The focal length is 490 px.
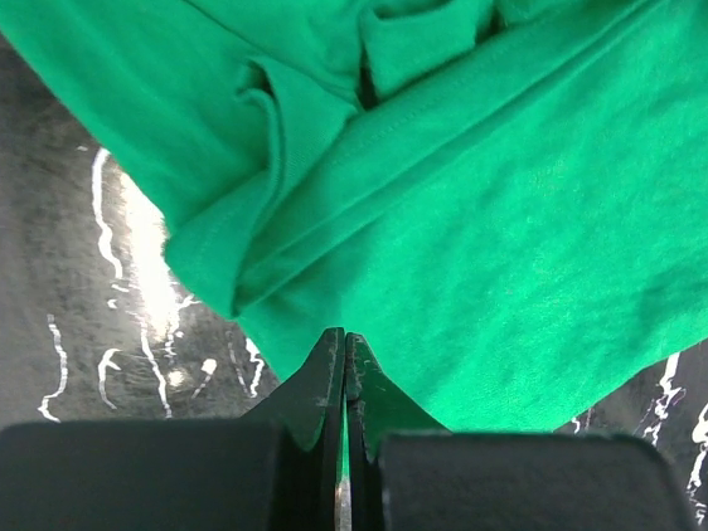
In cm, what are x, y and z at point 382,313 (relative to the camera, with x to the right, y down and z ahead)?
(1.0, 1.7, 17.5)

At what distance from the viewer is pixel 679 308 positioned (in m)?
0.205

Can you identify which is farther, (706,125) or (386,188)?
(706,125)

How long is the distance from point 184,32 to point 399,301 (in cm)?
10.9

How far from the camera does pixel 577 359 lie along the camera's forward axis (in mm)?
204

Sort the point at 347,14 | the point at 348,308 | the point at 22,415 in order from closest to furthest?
the point at 347,14 < the point at 348,308 < the point at 22,415

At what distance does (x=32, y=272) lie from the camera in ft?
0.576

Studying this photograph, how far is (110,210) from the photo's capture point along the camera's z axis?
174 mm

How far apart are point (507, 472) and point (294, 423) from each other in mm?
52

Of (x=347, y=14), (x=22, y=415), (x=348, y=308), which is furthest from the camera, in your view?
(x=22, y=415)

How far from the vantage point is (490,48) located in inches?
6.10

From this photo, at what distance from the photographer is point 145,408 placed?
0.201 meters

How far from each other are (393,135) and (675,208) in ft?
0.415

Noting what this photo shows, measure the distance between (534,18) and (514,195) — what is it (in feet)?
0.189

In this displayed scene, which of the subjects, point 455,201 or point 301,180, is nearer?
point 301,180

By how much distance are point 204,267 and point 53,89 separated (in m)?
0.074

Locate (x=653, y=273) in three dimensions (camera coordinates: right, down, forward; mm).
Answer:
(124, 3, 202)

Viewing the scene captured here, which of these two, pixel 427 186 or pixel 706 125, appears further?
pixel 706 125

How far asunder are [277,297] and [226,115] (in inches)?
2.43

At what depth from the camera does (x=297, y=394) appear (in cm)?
9.3

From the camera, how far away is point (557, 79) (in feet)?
0.529

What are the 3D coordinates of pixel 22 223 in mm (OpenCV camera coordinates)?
(-116, -15, 170)

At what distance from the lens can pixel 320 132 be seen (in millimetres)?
146
